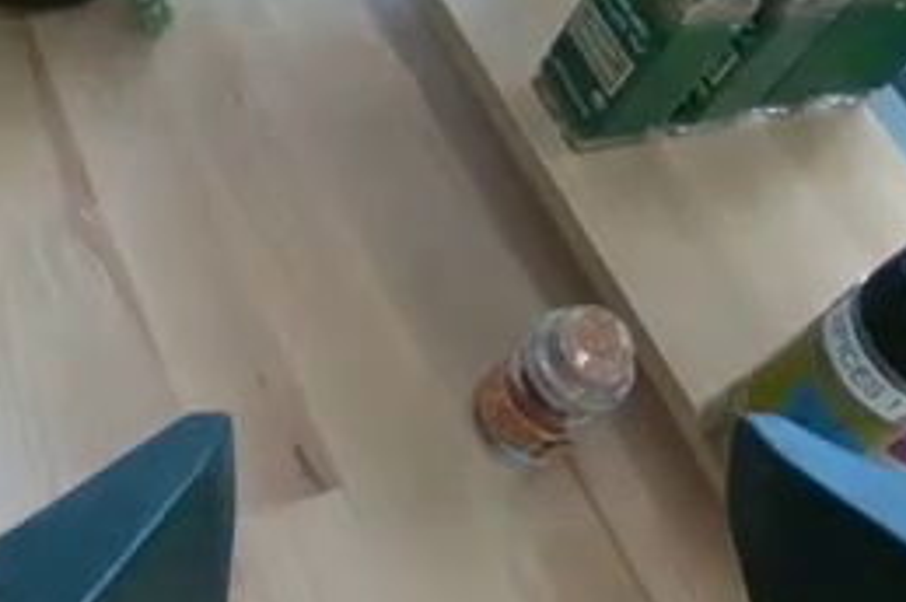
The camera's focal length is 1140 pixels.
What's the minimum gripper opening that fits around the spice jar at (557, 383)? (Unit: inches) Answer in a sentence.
To fit around the spice jar at (557, 383), the fingers should spread 1.4 in.
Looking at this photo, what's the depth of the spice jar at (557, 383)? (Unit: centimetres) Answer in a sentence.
The spice jar at (557, 383) has a depth from the camera of 37.4 cm.
